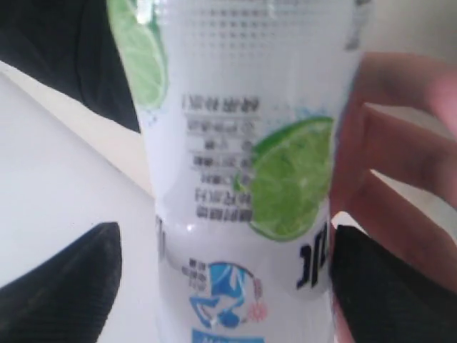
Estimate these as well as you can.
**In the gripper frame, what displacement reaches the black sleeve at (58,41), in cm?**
9.5 left, 6.2 up, 10.4 forward

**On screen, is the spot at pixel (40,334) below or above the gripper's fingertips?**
below

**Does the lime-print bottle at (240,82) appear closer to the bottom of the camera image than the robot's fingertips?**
no

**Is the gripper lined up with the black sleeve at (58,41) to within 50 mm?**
no

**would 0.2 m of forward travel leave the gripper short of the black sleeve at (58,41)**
no

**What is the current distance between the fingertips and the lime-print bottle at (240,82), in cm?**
6.6

